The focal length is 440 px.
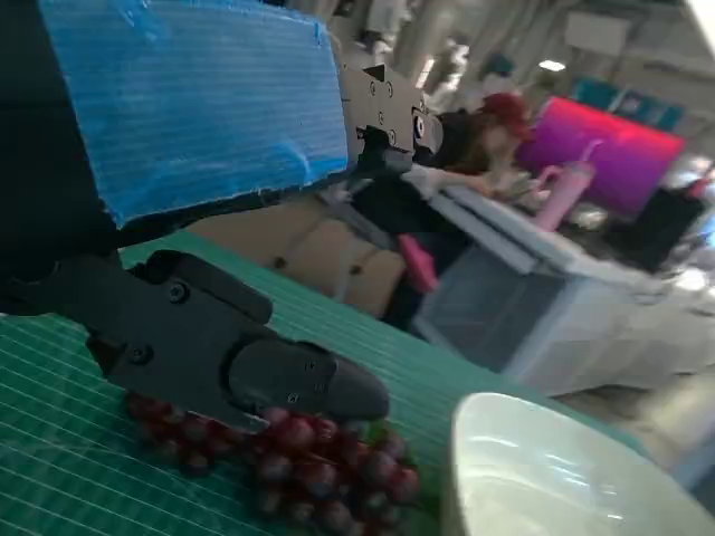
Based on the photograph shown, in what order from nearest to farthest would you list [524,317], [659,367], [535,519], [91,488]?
[91,488], [535,519], [524,317], [659,367]

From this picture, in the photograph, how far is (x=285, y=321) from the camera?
0.414m

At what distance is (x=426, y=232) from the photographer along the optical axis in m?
1.766

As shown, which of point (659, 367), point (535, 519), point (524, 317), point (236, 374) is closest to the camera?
point (236, 374)

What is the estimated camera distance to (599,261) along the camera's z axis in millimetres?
1493

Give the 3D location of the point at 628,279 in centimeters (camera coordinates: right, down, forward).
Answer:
(101.4, 3.4, 161.8)

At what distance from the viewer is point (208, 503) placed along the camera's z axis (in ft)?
0.742

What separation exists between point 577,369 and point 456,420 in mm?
1768

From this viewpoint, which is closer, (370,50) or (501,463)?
(501,463)

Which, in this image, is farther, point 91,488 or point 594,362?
point 594,362

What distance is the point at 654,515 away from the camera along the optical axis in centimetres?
33.7

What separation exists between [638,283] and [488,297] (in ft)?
1.880

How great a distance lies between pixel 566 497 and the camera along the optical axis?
35.3 cm

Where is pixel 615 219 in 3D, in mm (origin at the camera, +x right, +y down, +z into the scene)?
(1093, -217, 1836)

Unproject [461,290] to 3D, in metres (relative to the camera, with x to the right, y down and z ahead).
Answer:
(0.433, 0.082, 1.793)

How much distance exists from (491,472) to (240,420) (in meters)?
0.307

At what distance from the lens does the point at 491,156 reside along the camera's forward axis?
1794 millimetres

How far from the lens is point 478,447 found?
0.329 meters

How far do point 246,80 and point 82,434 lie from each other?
23.9 centimetres

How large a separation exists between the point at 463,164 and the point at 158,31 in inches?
71.44

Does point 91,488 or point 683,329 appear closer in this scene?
point 91,488

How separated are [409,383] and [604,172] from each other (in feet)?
5.483

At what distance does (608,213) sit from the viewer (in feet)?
5.800
